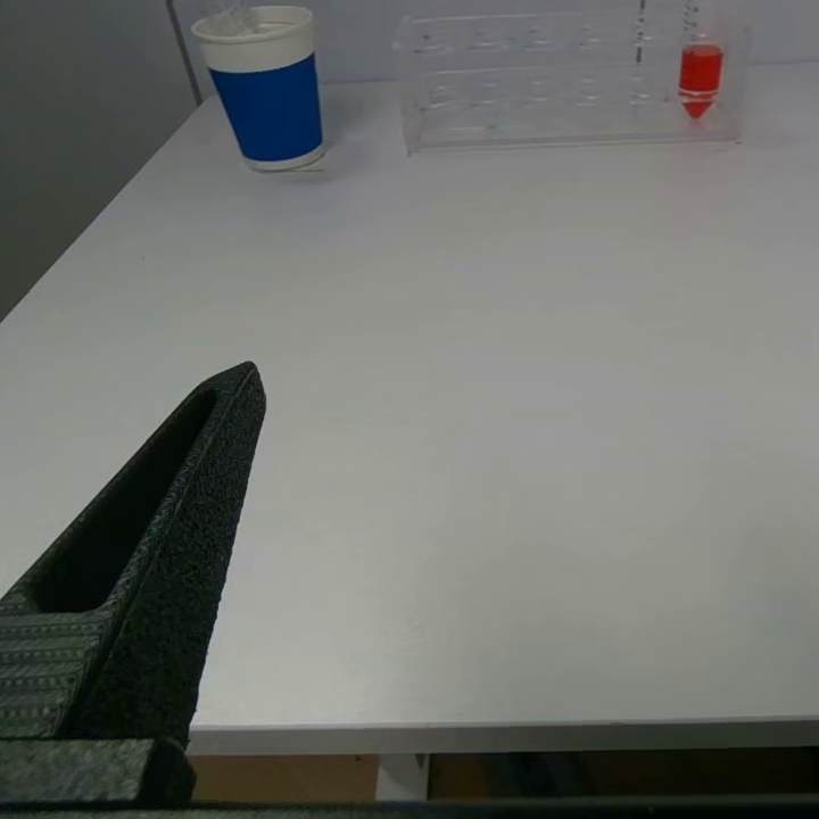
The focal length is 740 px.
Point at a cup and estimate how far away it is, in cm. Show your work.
Position in the image: (259, 58)
Edges: (222, 99), (317, 78)
Span in pixels = √((317 - 222)² + (99 - 78)²) = 97 px
Real span ≈ 6.5 cm
Depth = focal length × real span / span in pixels = 740 × 6.5 / 97 = 49.6 cm
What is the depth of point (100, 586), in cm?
8.2
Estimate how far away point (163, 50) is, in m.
0.703
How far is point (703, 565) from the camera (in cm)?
25.1
